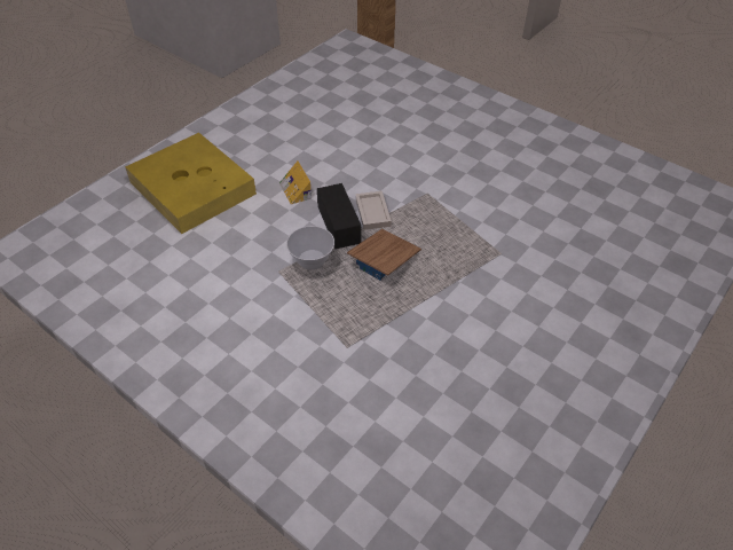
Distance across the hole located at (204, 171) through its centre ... 30 mm
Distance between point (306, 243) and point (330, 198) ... 98 mm
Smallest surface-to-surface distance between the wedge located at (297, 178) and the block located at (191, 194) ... 51 mm
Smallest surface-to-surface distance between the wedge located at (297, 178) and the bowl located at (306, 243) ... 121 mm
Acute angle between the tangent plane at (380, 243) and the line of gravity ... 76 deg
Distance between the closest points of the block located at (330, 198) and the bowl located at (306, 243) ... 7 mm
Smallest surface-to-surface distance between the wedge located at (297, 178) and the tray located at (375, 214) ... 85 mm
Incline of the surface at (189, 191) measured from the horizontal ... 0 deg
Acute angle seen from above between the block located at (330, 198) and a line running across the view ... 72 deg
